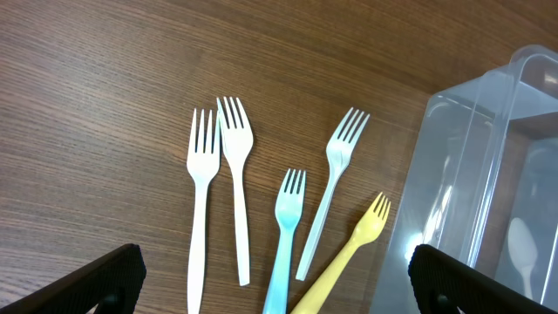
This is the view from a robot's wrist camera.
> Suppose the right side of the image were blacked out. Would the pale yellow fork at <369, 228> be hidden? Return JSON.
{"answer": "yes"}
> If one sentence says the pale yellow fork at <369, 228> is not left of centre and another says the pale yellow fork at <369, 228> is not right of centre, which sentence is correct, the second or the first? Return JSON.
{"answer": "the first"}
